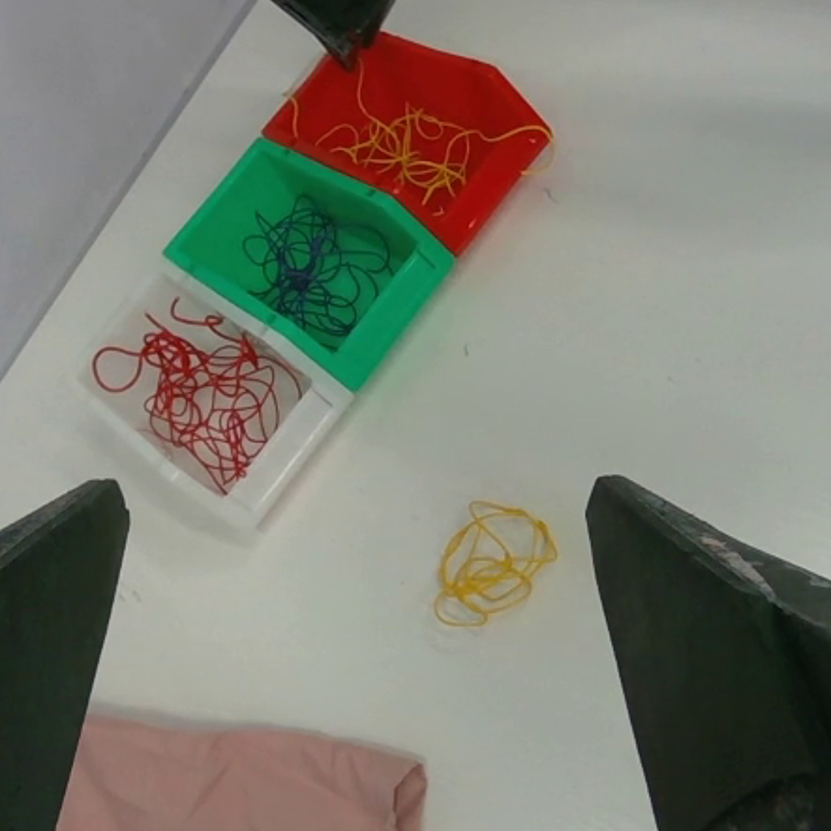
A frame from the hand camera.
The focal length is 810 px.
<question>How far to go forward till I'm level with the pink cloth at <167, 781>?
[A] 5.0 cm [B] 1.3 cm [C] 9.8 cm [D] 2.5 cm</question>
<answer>A</answer>
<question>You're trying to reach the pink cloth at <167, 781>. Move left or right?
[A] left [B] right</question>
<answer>A</answer>
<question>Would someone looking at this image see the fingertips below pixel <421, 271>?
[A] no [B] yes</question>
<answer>B</answer>
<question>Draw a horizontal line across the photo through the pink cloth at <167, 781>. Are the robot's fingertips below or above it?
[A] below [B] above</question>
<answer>B</answer>
